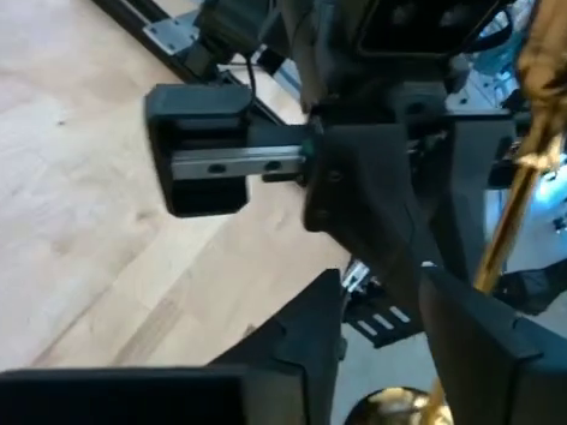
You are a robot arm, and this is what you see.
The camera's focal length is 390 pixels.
(1) You're looking through the wrist camera. How would you move to aim straight at the stem near (x=506, y=227) (inches)? Leave out the unit. Use signs: + is right and up.
Solution: +1.2, +0.7
